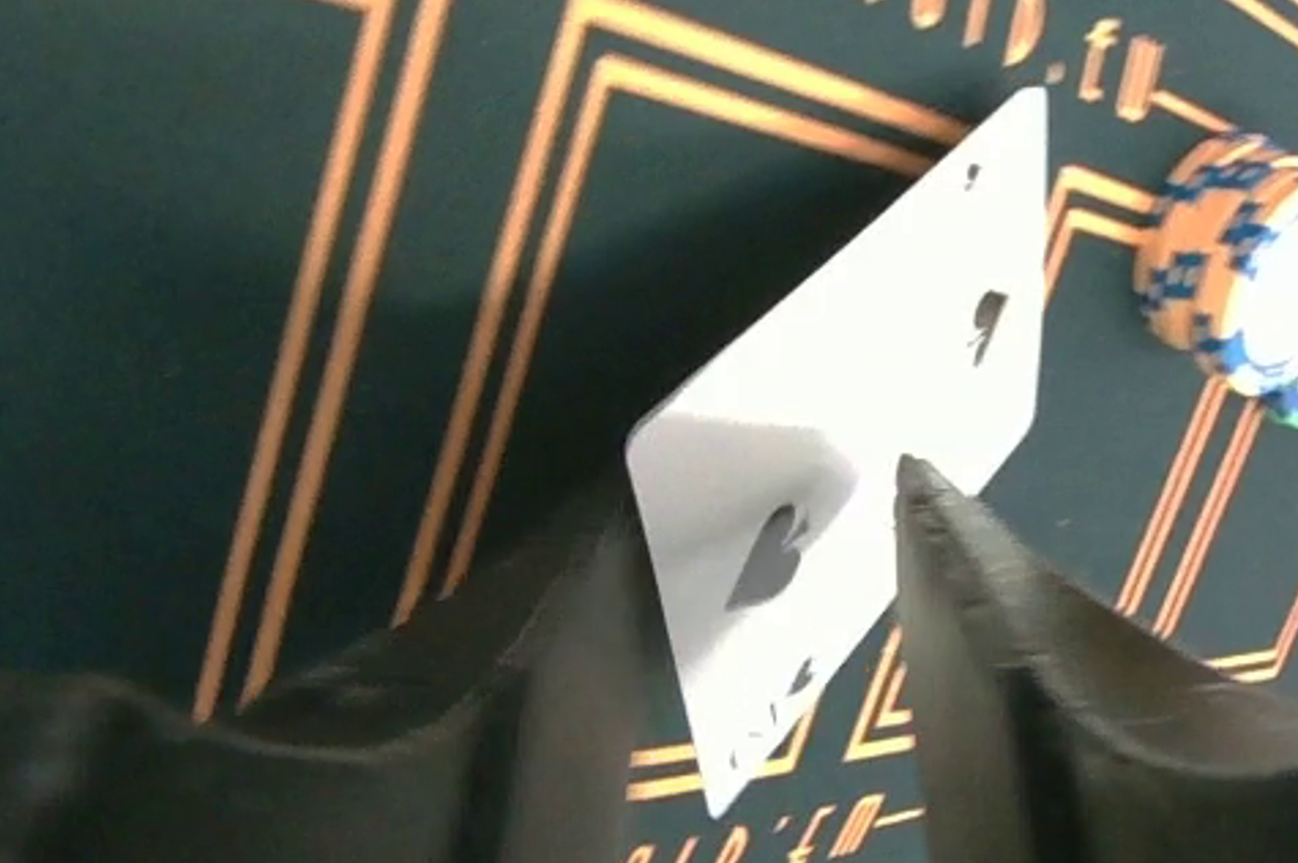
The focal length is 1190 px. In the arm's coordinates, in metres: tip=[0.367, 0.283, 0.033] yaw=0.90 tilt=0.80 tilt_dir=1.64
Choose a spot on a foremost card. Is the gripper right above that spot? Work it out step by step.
Foremost card: pixel (884, 370)
Where the gripper would land: (766, 548)
Gap right in the image ~ 0.019 m
Gap up in the image ~ 0.020 m
Image right, in the arm's axes = (cos(yaw), sin(yaw)) = (cos(0.90), sin(0.90)) = (0.622, 0.783)
Image up, in the arm's axes = (-sin(yaw), cos(yaw)) = (-0.783, 0.622)
Move = gap right * image right + gap up * image up = 0.019 * (0.622, 0.783) + 0.020 * (-0.783, 0.622) = (-0.004, 0.027) m
Target = tip + move = (0.367, 0.283) + (-0.004, 0.027) = (0.363, 0.310) m
Length of the move = sqrt((-0.004)**2 + 0.027**2) = 0.027 m
Lined up (within 0.02 m)? 0.027 >= 0.02, so no
